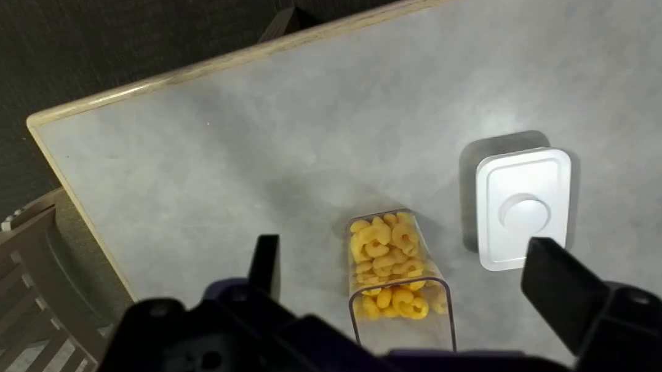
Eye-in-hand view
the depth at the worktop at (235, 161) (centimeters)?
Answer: I'd estimate 55.2 cm.
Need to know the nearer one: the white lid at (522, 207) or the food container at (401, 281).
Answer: The food container is the nearer one.
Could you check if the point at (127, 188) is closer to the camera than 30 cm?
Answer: No
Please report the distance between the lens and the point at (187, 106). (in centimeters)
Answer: Around 52.1 cm.
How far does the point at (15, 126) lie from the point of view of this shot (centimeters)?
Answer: Looks like 140.5 cm.
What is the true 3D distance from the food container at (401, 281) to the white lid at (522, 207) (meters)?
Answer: They're about 0.203 m apart.
